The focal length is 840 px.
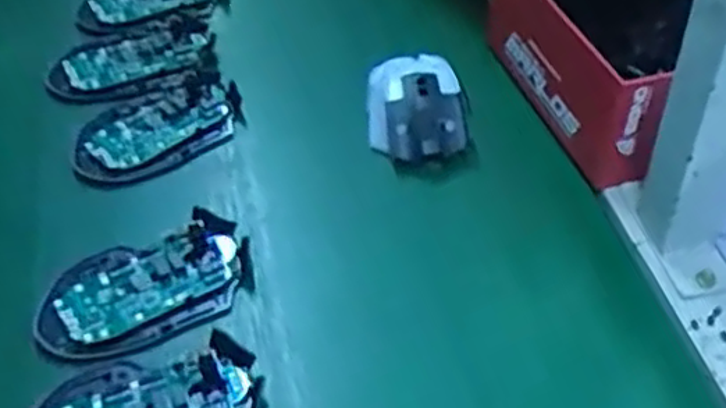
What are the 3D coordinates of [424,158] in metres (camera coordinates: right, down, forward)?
(0.042, -0.031, 0.570)

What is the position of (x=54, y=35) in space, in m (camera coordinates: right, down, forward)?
(-0.242, -0.134, 0.708)

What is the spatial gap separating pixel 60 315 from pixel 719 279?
382 mm

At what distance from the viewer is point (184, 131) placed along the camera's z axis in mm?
610

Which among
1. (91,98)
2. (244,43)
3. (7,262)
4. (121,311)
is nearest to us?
(121,311)

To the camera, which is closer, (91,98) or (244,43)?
(91,98)

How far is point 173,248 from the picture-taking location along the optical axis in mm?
523

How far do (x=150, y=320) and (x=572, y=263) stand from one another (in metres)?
0.335

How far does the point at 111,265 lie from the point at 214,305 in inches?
2.67

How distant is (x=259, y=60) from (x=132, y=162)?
169mm

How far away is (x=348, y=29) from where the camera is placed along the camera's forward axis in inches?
28.65

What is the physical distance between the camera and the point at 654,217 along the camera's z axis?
50.1cm

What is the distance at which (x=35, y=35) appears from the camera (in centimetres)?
71.6

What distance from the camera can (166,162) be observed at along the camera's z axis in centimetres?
59.6

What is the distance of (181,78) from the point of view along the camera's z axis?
2.133 feet

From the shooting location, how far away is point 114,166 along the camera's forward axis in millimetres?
588

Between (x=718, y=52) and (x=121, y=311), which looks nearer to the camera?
(x=718, y=52)

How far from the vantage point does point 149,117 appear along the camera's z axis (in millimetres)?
615

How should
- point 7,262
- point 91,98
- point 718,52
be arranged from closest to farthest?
point 718,52, point 7,262, point 91,98

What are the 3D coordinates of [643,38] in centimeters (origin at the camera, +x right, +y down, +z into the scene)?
(22.4, -13.3, 65.3)

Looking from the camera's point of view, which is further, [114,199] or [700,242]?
[114,199]

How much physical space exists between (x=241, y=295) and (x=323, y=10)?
0.317 m

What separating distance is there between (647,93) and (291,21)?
13.60 inches
